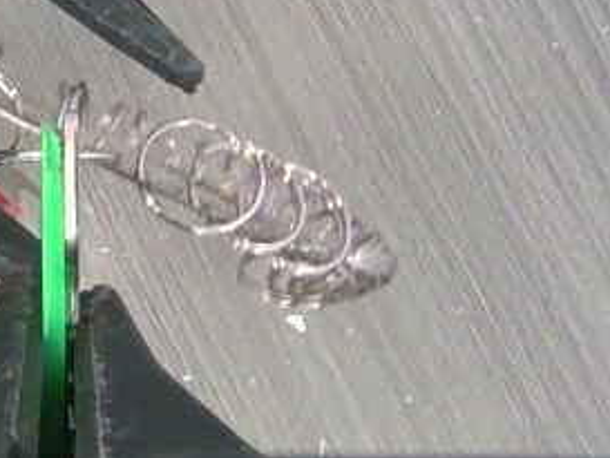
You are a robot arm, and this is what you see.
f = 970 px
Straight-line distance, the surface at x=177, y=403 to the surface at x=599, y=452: 48.1 cm.
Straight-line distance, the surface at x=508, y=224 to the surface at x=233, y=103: 15.4 cm.
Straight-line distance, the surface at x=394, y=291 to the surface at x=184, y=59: 36.7 cm.
